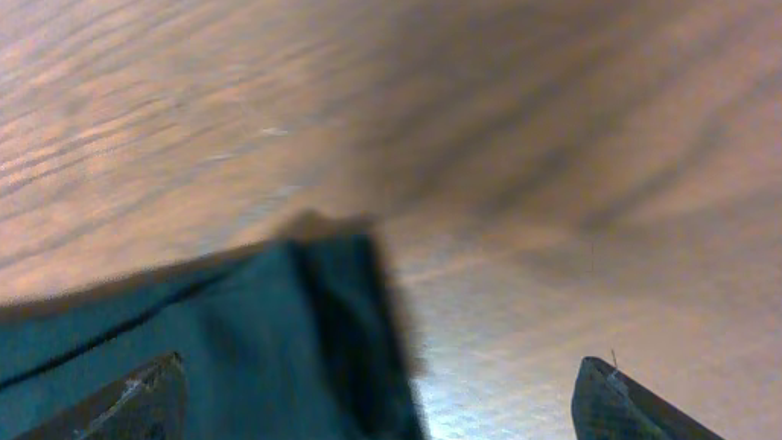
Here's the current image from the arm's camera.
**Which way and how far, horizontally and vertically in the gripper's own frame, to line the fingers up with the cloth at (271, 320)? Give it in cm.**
3.9cm to the left and 3.6cm down

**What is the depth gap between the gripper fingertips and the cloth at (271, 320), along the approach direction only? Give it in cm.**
~7.1cm

